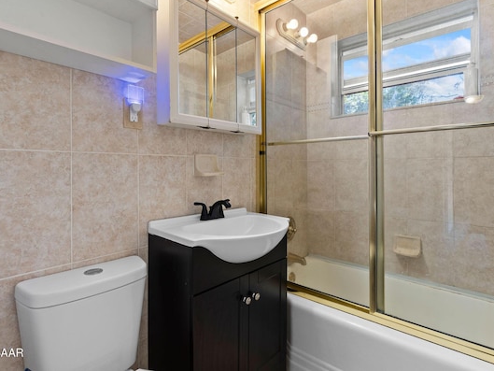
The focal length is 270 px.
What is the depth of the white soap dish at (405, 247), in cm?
156.1
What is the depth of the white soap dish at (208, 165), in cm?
145.5
